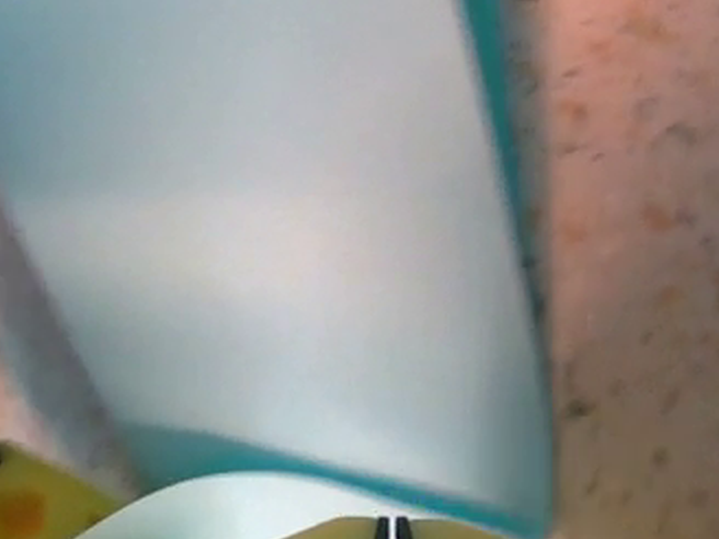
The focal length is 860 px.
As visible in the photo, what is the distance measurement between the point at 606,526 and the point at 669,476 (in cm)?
1.1

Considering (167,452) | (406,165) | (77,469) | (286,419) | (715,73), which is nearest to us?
(715,73)

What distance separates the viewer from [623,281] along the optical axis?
82 mm

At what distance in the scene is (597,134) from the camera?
81 millimetres

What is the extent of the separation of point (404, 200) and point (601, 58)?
29mm

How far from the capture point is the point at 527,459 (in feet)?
0.317

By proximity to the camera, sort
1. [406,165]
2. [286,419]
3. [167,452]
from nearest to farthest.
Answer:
[406,165] → [286,419] → [167,452]

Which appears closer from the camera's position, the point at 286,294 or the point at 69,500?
the point at 286,294

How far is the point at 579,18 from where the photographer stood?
0.079m

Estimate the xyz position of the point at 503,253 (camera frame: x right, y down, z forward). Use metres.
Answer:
(0.015, -0.002, 0.092)

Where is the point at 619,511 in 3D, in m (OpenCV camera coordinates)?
(0.027, 0.025, 0.089)

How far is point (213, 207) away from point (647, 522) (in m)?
0.068

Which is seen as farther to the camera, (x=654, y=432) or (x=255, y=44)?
(x=255, y=44)

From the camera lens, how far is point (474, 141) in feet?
0.298

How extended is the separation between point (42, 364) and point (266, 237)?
102 millimetres

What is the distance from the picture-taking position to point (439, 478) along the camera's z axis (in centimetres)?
10.7

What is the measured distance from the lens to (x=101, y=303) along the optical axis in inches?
5.79

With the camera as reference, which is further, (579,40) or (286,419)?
(286,419)

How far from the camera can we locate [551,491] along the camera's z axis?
0.312 ft

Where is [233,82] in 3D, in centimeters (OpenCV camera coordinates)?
(-1.6, -2.4, 11.0)

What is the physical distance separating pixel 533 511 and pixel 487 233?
3.2 cm

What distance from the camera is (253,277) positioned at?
0.391 feet

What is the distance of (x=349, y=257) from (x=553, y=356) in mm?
29
